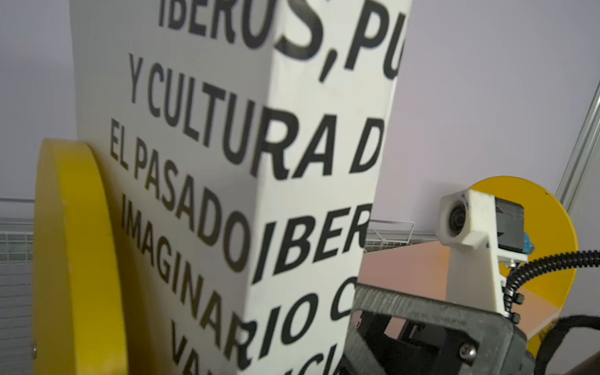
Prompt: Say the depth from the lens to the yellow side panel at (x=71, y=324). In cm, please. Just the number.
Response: 11.4

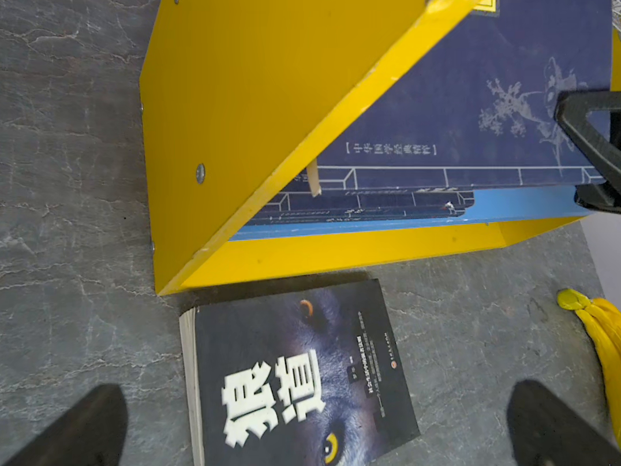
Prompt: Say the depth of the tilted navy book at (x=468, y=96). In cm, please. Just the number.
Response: 18.8

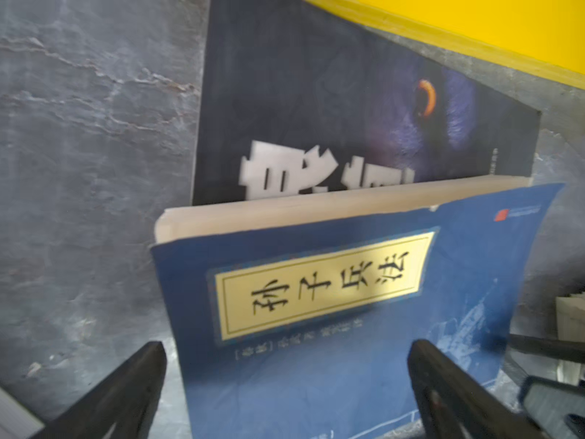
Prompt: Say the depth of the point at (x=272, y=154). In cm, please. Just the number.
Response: 10.6

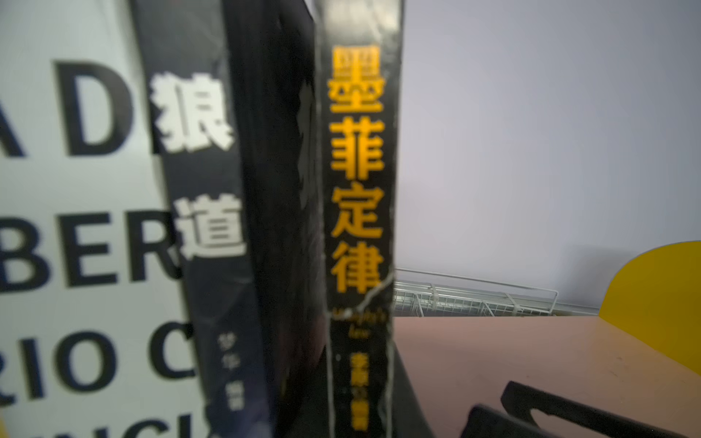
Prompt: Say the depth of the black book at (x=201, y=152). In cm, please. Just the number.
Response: 4.8

